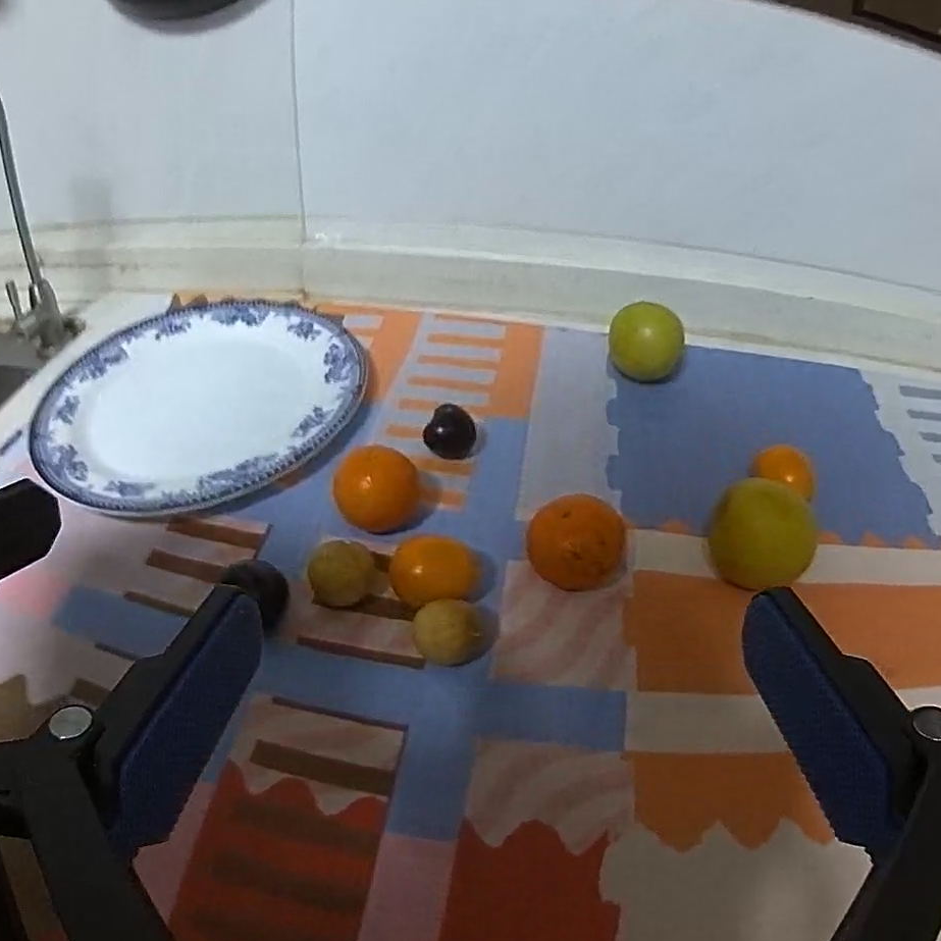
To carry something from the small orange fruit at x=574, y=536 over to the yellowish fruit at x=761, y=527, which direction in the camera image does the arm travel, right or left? right
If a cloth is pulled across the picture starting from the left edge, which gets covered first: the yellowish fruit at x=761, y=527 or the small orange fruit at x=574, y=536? the small orange fruit
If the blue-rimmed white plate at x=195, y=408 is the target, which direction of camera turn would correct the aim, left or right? left
